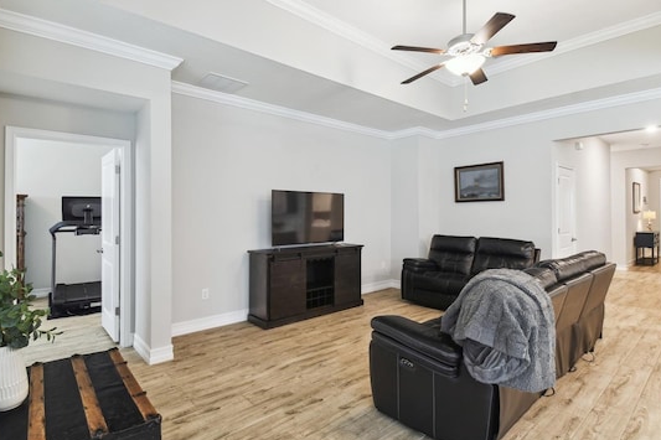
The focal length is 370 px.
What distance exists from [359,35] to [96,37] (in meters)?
2.45

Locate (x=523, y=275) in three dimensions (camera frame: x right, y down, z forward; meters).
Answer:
(1.11, 0.32, 2.08)

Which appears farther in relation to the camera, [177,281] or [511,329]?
[177,281]

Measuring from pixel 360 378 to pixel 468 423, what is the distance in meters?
1.13

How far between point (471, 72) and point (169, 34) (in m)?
2.49

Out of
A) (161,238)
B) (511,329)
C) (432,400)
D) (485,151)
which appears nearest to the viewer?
(511,329)

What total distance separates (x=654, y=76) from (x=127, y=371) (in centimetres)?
525

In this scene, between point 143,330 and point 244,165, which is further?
point 244,165

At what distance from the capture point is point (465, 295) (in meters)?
2.06

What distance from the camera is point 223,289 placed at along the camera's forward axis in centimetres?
440

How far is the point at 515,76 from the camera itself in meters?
4.72

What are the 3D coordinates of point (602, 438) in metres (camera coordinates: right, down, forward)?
(1.62, 1.30, 2.17)

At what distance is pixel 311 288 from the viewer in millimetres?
4840

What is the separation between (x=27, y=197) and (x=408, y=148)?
6.09 metres

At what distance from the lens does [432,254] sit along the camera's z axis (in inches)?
222

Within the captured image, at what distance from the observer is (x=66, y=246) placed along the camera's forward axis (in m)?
6.13

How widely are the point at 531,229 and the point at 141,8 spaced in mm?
5227

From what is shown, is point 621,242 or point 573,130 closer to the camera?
point 573,130

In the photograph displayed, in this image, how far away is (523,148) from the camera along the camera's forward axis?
5298 millimetres

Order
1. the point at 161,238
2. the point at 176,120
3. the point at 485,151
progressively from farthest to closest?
the point at 485,151
the point at 176,120
the point at 161,238

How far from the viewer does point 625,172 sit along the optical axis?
865 cm

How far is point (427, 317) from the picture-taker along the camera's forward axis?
15.3 ft

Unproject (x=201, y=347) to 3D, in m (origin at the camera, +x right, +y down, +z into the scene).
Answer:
(-1.27, 1.26, 3.71)
